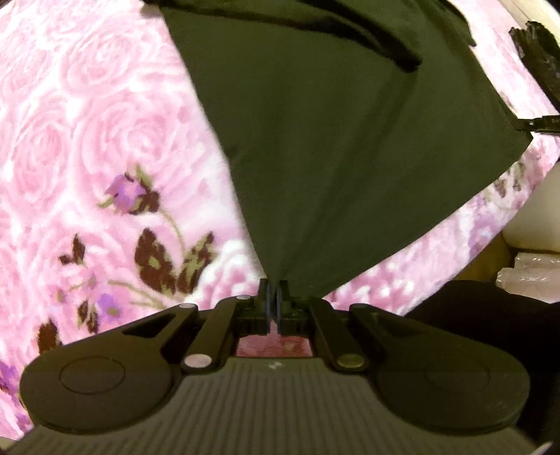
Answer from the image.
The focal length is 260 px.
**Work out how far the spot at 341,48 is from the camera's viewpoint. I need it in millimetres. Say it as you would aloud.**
two hundred forty-four millimetres

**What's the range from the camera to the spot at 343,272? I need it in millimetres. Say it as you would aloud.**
two hundred twenty-six millimetres

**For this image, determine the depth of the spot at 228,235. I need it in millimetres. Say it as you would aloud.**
two hundred thirteen millimetres

